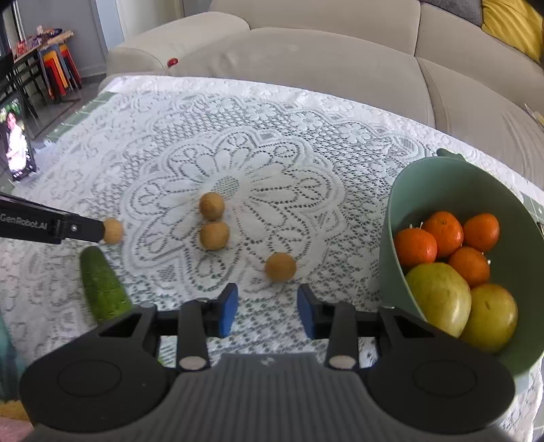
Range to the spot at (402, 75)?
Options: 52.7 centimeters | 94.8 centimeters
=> 52.7 centimeters
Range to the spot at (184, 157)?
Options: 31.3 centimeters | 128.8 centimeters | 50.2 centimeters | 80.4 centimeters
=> 31.3 centimeters
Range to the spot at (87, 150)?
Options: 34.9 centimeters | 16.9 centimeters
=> 34.9 centimeters
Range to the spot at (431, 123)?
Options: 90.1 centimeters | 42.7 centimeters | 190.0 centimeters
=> 42.7 centimeters
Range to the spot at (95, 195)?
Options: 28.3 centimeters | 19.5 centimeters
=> 28.3 centimeters
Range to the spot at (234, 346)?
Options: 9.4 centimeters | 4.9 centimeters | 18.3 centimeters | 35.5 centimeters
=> 18.3 centimeters
